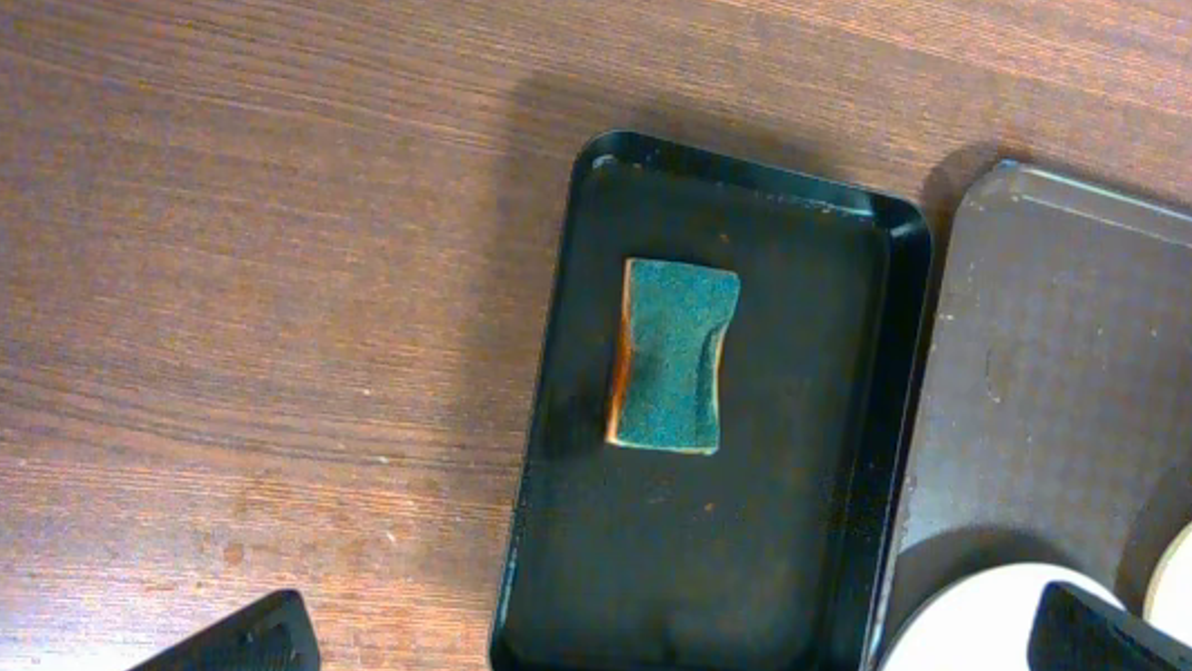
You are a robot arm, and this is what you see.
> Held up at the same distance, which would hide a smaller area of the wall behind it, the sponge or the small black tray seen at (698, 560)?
the sponge
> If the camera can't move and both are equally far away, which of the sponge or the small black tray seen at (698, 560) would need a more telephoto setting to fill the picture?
the sponge
